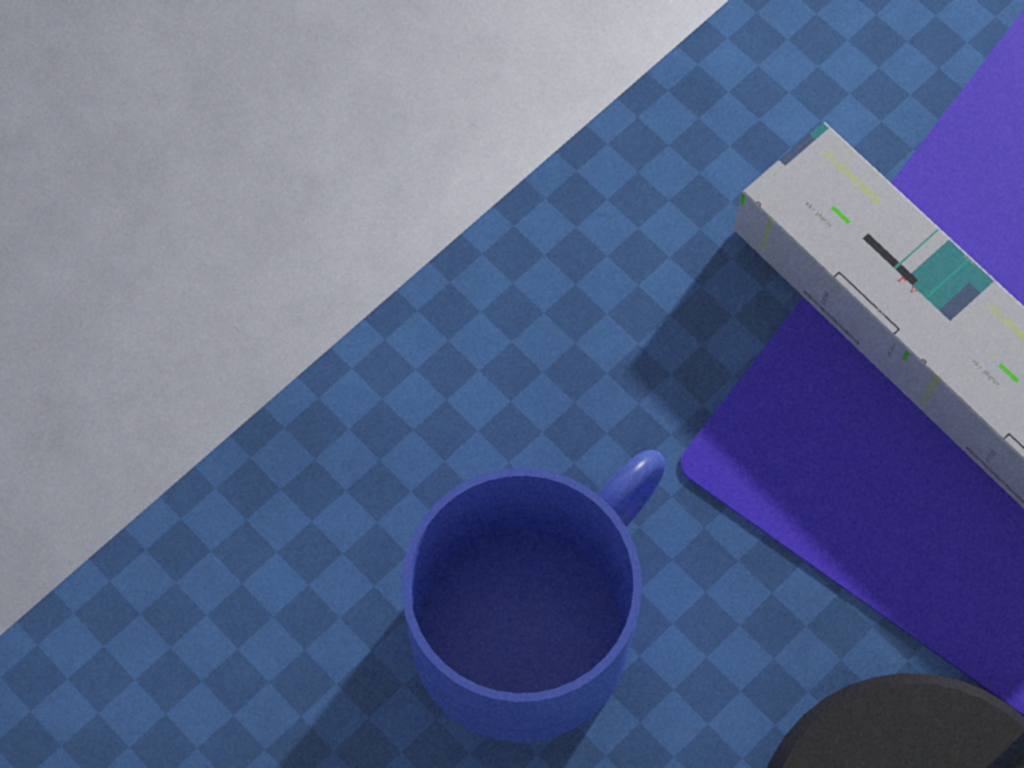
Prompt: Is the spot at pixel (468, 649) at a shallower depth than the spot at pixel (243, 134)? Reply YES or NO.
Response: YES

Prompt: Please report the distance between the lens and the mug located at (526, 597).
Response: 0.821 m.

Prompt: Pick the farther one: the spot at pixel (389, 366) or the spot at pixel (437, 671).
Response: Looks like the spot at pixel (389, 366).

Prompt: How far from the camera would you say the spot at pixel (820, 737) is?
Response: Roughly 0.788 m from the viewpoint.

